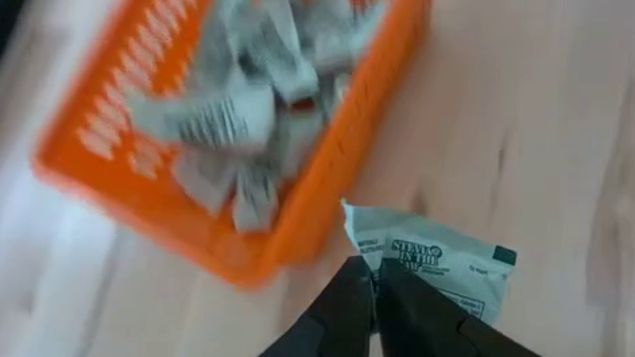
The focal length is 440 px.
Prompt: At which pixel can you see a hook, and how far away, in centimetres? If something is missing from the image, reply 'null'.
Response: null

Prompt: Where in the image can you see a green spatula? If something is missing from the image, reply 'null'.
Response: null

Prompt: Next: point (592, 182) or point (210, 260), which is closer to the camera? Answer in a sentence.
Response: It's point (210, 260).

